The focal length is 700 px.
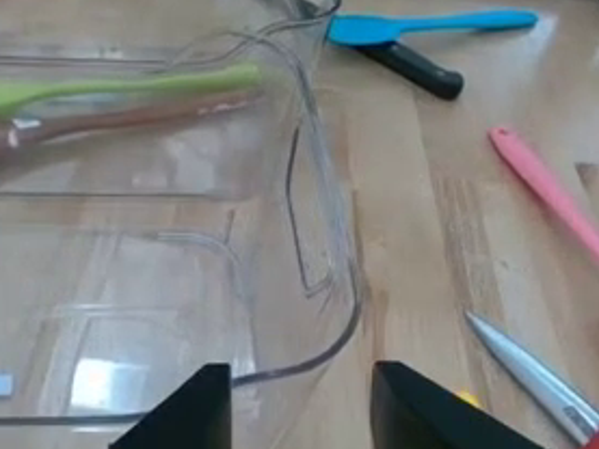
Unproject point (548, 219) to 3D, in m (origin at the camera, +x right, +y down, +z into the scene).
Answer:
(0.135, -0.002, 0.400)

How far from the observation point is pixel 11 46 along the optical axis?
44.4 centimetres

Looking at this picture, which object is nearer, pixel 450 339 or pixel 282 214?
pixel 450 339

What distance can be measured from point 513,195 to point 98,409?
0.856ft

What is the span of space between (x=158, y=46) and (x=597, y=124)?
29.4 cm

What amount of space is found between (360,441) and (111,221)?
16.1 cm

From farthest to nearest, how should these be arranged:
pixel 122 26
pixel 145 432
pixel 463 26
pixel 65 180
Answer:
pixel 463 26, pixel 122 26, pixel 65 180, pixel 145 432

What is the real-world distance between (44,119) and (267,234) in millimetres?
136

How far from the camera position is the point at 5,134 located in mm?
364

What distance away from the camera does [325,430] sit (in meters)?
0.278

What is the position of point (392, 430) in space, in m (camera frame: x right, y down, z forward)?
(0.012, 0.028, 0.095)

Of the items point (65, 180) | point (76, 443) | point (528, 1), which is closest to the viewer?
point (76, 443)

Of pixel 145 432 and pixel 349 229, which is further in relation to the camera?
pixel 349 229

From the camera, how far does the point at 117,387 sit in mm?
276

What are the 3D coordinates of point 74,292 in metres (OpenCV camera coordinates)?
(-0.102, 0.031, 0.306)

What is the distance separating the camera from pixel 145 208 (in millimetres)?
353

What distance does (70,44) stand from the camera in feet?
1.491

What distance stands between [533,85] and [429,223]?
0.182m

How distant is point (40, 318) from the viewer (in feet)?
0.962

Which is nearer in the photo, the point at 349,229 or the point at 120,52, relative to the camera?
the point at 349,229

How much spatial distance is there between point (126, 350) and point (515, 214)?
227mm

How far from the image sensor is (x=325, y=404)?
28.7 centimetres

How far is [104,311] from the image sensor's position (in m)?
0.302
